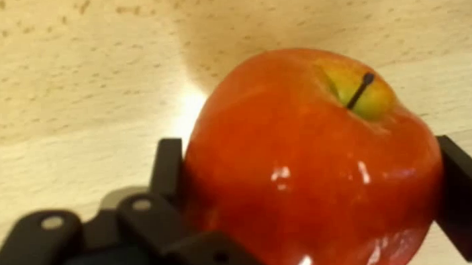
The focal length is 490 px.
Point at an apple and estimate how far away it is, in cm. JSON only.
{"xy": [311, 174], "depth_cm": 12.5}
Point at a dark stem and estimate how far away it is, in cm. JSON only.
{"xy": [368, 77], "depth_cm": 14.8}
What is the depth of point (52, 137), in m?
0.213
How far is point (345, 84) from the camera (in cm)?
14.8
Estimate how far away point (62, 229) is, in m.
0.104
